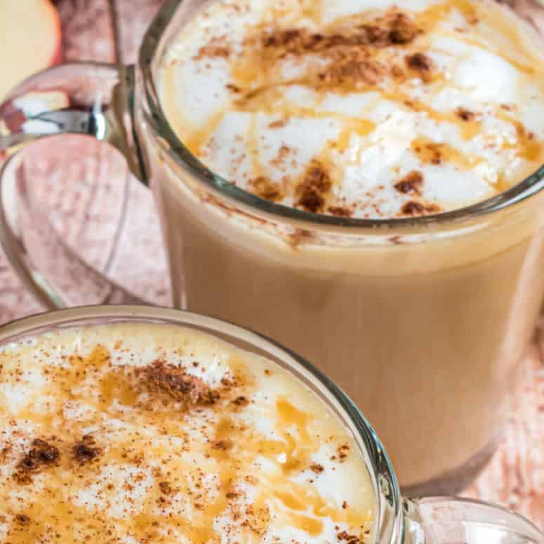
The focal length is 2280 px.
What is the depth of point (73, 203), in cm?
58.2
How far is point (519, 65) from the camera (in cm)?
46.6
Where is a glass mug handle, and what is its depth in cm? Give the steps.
Position in the image: (57, 118)
Endpoints: (42, 302), (67, 63)
Size in pixels = sqrt((67 - 42)^2 + (302 - 63)^2) = 240 px
Real size: about 5.1 cm
Depth = focal length * real size / size in pixels = 2280 * 5.1 / 240 = 48.5 cm
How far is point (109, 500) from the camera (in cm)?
37.1
